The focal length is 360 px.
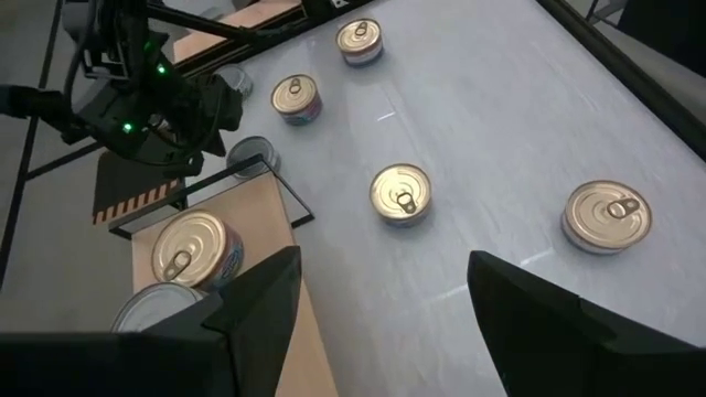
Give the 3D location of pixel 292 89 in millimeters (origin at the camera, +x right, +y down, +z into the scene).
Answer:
(-111, -198, 636)

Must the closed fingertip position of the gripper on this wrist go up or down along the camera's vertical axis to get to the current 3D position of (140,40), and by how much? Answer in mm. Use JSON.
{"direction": "up", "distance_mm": 198}

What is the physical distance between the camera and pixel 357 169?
579mm

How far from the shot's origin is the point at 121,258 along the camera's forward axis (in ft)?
5.651

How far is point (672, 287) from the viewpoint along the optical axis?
0.402 meters

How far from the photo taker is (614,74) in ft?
1.752

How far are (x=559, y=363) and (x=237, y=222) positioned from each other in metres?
0.389

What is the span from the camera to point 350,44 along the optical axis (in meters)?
0.651

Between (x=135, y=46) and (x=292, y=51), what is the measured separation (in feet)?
1.327

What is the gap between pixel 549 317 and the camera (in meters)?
0.069

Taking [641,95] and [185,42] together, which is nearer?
[641,95]

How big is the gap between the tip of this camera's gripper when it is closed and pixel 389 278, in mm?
392

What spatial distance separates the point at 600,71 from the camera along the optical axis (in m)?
0.545

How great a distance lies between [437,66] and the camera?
24.85 inches

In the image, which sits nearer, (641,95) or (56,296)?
(641,95)

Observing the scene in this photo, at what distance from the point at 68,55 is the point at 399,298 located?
3.322 meters

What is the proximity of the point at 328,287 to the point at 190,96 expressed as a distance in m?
0.316

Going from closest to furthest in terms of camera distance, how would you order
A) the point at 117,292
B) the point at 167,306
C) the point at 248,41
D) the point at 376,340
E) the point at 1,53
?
the point at 167,306, the point at 376,340, the point at 248,41, the point at 117,292, the point at 1,53

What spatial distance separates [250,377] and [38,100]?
37.06 inches

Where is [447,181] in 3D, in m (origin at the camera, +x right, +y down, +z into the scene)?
(0.137, -0.028, 0.531)

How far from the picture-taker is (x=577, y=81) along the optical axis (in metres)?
0.548

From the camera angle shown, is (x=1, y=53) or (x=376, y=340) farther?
(x=1, y=53)

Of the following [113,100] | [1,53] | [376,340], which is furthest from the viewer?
[1,53]

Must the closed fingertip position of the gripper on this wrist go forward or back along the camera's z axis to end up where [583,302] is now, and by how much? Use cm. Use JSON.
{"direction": "back", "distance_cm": 3.7}

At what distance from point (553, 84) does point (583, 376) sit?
1.983 feet

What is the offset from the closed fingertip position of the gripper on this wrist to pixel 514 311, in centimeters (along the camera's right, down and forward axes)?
(2.6, 0.7, -2.9)

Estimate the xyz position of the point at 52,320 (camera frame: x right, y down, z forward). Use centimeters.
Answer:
(-142.7, 56.5, 166.6)
